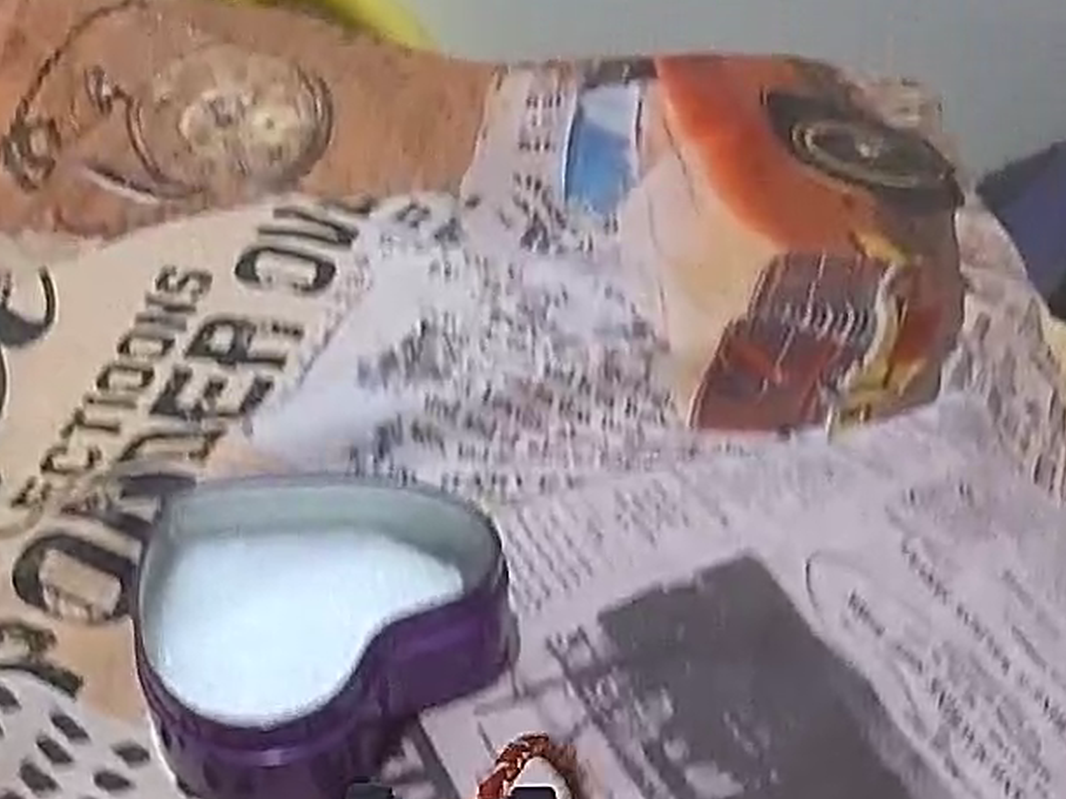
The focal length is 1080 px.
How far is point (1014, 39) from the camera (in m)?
1.24
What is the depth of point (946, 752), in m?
0.25
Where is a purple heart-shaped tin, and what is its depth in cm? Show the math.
Pixel: (319, 655)
Endpoints: (136, 662), (515, 620)
Size in pixels = √((515 − 136)² + (662 − 620)²) = 381 px
Actual size ≈ 9.7 cm
Depth = focal length × actual size ÷ size in pixels = 1080 × 9.7 ÷ 381 = 27.5 cm
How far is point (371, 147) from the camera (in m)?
0.62
